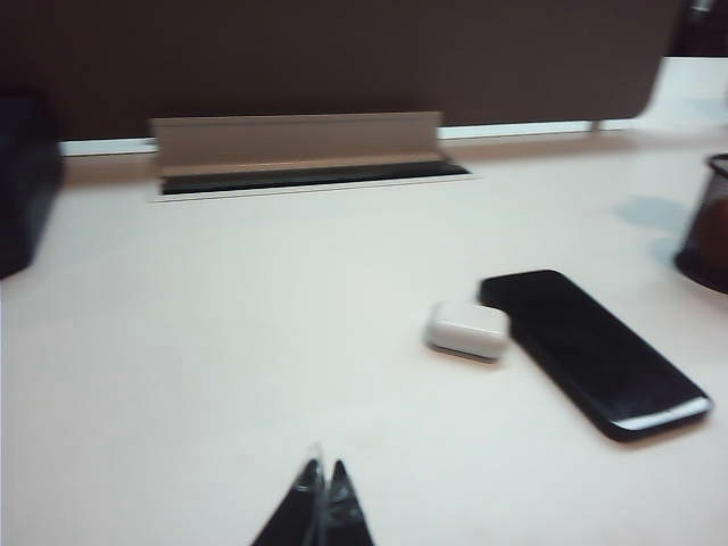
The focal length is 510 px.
The off-center distance of the phone from the gripper centerline is 16 centimeters to the right.
The approach depth from the fingertips to the phone is about 19 centimeters.
